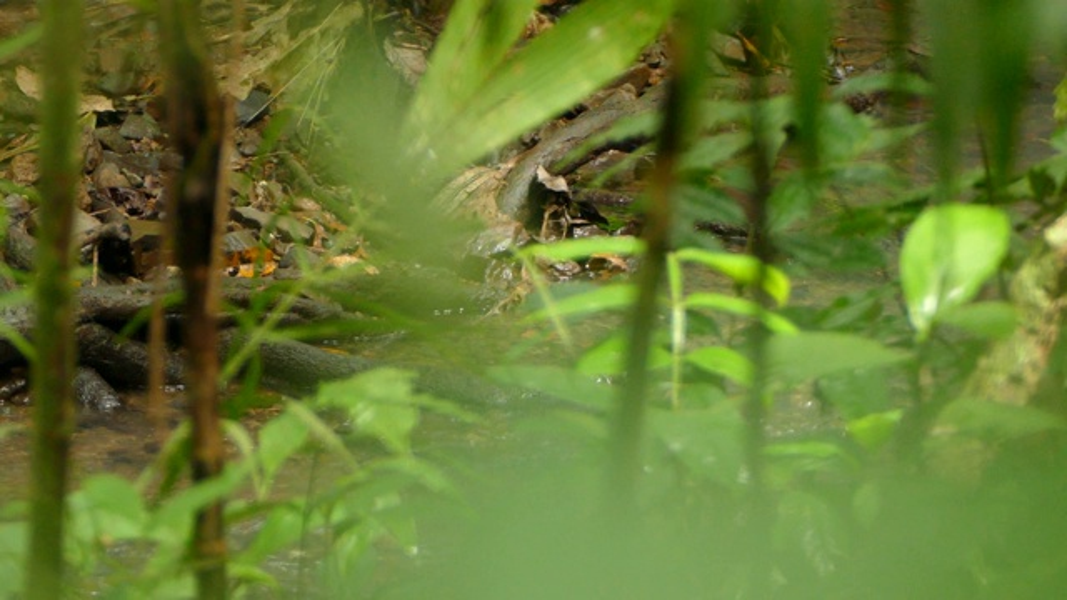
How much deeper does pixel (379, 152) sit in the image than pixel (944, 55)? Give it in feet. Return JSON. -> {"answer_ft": 1.4}
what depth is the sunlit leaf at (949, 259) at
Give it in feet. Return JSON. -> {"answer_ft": 6.4}
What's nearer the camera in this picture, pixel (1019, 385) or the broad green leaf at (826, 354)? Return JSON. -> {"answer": "broad green leaf at (826, 354)"}
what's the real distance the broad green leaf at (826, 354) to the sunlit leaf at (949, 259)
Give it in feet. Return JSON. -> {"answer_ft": 0.7}
